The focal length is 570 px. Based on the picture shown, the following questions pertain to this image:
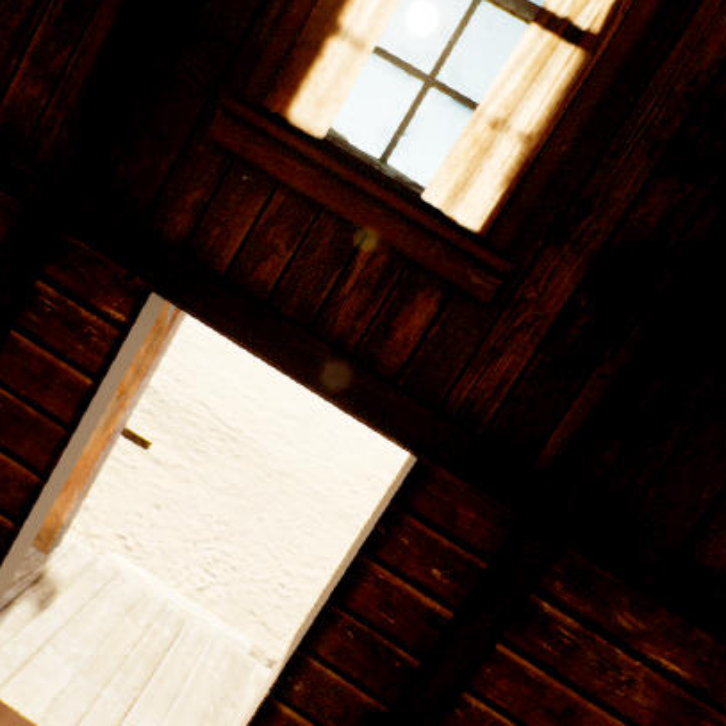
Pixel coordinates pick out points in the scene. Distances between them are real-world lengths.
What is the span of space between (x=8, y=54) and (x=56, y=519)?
377 centimetres

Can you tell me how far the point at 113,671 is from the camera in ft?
14.3

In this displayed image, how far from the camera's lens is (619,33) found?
6.39 ft

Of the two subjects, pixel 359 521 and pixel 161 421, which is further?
pixel 359 521

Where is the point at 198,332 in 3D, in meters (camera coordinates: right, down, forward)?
(-3.79, -0.76, 13.14)

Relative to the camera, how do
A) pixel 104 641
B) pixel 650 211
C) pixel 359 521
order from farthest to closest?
pixel 359 521
pixel 104 641
pixel 650 211

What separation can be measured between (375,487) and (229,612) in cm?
513

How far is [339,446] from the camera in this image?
11.8 meters

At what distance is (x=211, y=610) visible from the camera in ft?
19.8

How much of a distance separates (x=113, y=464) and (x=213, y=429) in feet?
7.76

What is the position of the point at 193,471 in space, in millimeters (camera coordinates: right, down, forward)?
(-2326, 1448, 8020)

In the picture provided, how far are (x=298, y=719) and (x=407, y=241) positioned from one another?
2060mm

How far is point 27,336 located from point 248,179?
3.86 feet

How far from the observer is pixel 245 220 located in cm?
223

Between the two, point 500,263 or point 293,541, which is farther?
point 293,541

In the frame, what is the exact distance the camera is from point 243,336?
225 cm

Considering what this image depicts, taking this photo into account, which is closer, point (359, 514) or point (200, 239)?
point (200, 239)

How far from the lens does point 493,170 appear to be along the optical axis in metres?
2.08

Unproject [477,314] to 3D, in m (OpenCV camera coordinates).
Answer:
(0.44, -0.20, 2.21)

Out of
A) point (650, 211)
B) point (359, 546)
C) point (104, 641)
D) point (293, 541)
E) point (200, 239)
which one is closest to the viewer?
point (650, 211)

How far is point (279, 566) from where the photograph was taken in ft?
23.9

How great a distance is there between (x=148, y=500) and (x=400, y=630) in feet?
17.2

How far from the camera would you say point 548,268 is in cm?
215
